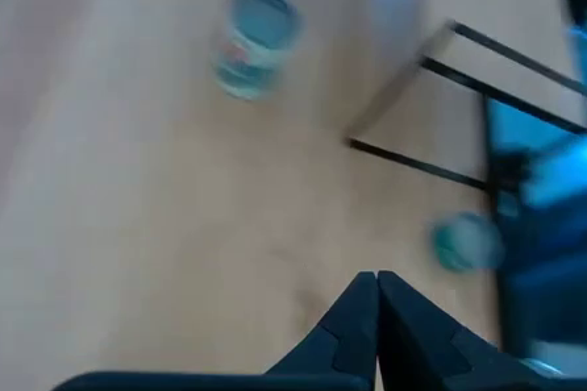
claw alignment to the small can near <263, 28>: left by 7.2 centimeters and up by 8.2 centimeters
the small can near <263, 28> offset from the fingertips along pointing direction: 30.9 centimeters
